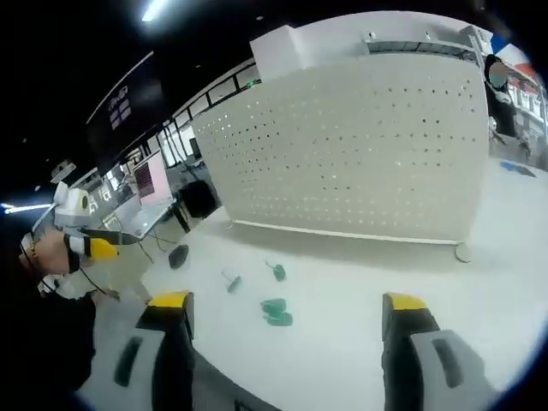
[request] How far back from the lens is the surface at 253,276?
[reply] 15.1 in
[request] From the camera, how far is the surface at 265,284?
[reply] 14.0 in
[request] Depth reading at the surface at 354,288?
[reply] 11.4 in
[request] If you stretched a string from the surface at 327,64 straight to the surface at 233,74, how long would it be?
[reply] 170.3 in
